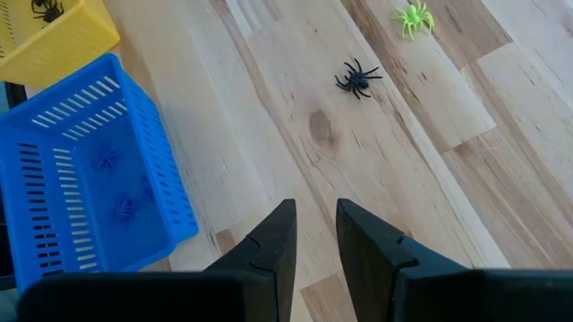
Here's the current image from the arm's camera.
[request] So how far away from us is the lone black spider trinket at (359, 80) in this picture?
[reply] 22.7 cm
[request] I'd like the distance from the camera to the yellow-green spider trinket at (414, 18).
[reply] 22.7 cm
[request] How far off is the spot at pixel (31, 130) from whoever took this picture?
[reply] 23.3 cm
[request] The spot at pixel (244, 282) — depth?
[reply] 3.5 cm
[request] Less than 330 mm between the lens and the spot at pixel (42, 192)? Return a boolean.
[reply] True
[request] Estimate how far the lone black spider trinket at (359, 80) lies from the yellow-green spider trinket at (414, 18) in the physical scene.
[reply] 6.5 cm
